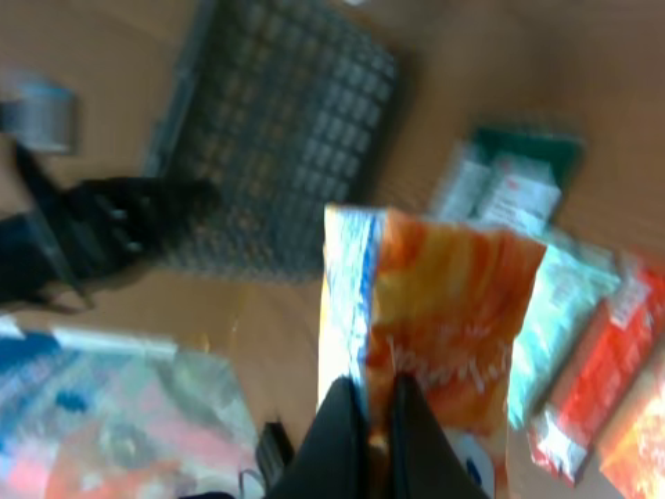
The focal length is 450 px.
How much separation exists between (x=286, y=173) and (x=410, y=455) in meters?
0.514

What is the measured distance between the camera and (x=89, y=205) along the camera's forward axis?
27.7 cm

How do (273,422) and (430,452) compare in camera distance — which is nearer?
(430,452)

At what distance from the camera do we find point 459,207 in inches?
17.72

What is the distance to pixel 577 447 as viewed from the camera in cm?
28.7

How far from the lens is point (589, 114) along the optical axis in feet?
1.163

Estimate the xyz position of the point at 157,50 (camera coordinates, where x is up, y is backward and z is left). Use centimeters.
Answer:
(36.3, -84.1, 31.8)

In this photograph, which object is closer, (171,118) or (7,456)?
(171,118)

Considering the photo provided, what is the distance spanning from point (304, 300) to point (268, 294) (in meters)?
0.171

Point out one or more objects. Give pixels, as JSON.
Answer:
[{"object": "packet", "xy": [434, 312]}]

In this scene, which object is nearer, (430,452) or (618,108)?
(430,452)

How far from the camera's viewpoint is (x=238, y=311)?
1.041m

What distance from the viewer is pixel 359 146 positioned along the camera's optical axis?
23.21 inches

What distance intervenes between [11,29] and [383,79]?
0.632 metres

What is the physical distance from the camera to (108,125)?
2.772ft

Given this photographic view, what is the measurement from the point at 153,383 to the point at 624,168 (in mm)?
962

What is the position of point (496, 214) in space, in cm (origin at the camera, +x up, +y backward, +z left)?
(3.2, -40.1, -15.1)

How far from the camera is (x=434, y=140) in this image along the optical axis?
539mm
